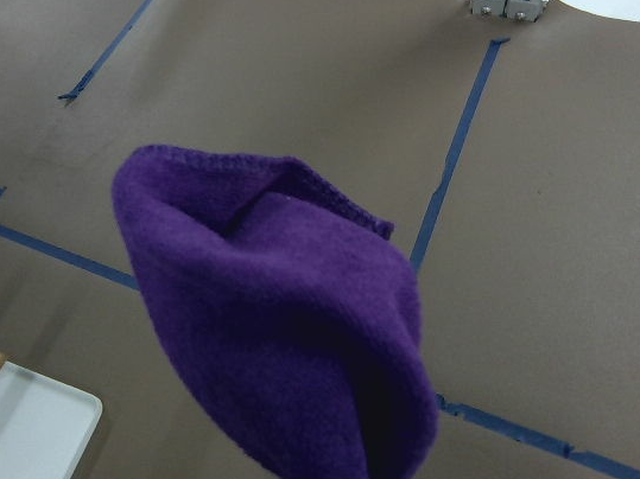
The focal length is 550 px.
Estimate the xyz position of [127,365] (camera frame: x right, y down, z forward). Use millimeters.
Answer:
(-148, 97, 422)

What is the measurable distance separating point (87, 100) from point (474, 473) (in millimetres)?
502

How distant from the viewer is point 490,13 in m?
0.54

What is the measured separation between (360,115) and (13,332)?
35.4cm

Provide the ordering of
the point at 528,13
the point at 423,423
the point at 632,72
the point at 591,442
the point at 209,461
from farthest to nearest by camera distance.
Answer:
the point at 528,13 → the point at 632,72 → the point at 209,461 → the point at 591,442 → the point at 423,423

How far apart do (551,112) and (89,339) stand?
1.422ft

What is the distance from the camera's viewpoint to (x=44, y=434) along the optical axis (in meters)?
0.41

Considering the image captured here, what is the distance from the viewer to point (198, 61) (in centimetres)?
57.5

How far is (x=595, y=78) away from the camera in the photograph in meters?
0.49

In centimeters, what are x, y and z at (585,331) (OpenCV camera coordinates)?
(18.4, 6.4, 38.9)

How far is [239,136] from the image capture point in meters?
0.52

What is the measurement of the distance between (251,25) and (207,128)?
145mm

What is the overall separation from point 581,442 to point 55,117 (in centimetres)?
55.3

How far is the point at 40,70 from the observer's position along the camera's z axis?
0.60 meters

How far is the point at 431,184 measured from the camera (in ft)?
1.52

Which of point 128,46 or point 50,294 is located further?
point 128,46

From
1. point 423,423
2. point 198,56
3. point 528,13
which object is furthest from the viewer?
point 198,56

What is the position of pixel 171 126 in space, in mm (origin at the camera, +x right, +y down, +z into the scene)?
(-147, -112, 536)

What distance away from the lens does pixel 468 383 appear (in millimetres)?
383

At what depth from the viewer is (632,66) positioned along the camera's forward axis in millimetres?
492

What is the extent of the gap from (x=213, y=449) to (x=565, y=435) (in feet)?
0.77

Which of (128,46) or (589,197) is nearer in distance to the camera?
(589,197)

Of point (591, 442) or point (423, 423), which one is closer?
point (423, 423)
